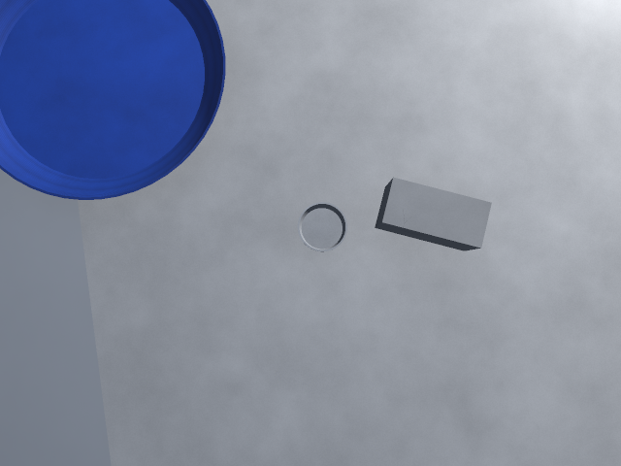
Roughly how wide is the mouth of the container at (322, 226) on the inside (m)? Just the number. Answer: 0.03
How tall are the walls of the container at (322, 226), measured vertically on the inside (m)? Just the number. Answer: 0.01
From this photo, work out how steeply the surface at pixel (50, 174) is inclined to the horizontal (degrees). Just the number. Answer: 34
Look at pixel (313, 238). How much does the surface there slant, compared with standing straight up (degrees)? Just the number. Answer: 89
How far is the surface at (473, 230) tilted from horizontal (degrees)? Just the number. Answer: 0
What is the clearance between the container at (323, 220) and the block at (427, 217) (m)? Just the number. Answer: 0.02
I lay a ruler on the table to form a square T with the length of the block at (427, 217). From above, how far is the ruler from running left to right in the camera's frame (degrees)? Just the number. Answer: 79
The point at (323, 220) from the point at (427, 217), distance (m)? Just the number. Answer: 0.07
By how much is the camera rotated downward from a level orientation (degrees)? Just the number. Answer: 85
